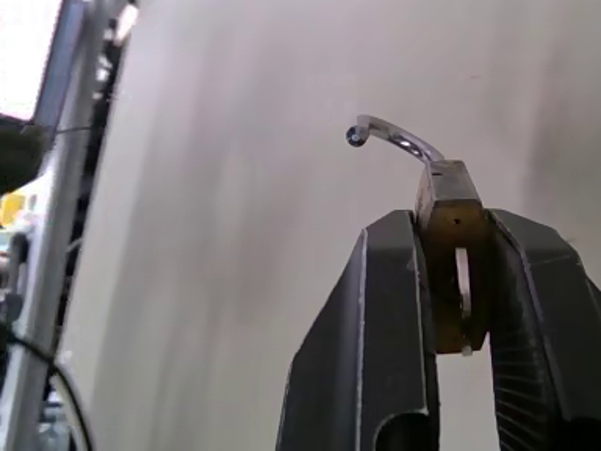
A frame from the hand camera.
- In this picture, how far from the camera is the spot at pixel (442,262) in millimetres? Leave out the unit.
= 87
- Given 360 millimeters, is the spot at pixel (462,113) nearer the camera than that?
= Yes.
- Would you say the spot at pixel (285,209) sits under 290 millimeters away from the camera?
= Yes.
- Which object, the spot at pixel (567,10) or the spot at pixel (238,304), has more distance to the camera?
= spot at pixel (238,304)
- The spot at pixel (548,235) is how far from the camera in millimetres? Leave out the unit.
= 79
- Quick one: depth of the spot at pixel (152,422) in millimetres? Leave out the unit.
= 297
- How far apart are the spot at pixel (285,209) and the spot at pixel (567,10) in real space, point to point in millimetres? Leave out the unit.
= 119
